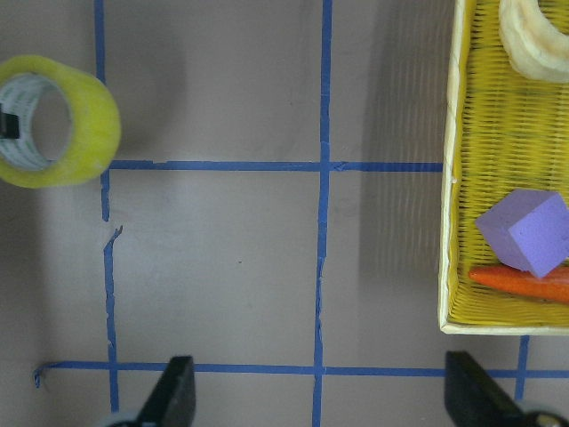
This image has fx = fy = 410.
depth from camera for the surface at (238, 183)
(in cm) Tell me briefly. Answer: The surface at (238, 183) is at a depth of 45.7 cm.
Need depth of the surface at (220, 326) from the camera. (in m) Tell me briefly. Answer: The estimated depth of the surface at (220, 326) from the camera is 0.481 m.
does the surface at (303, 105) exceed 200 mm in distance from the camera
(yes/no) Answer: Yes.
